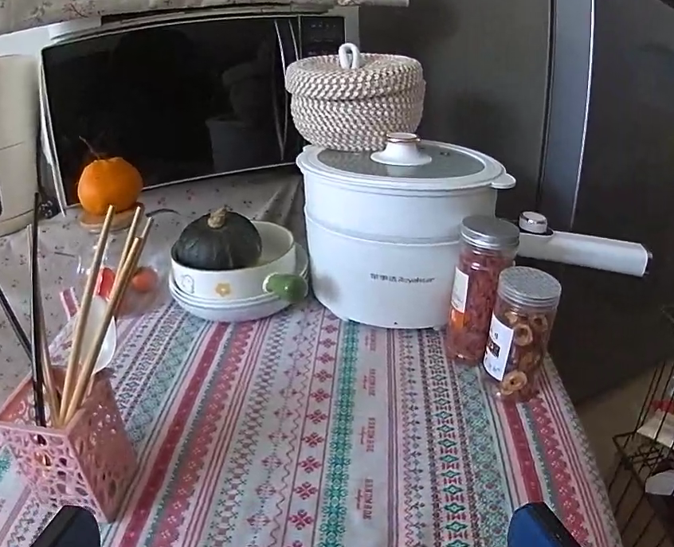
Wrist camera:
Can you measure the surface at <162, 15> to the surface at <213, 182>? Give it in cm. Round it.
~28 centimeters

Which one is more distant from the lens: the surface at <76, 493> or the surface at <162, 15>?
the surface at <162, 15>

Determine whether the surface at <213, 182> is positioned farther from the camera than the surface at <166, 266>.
yes

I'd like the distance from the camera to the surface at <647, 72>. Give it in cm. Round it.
~57 centimeters

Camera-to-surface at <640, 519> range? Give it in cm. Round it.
~44 centimeters

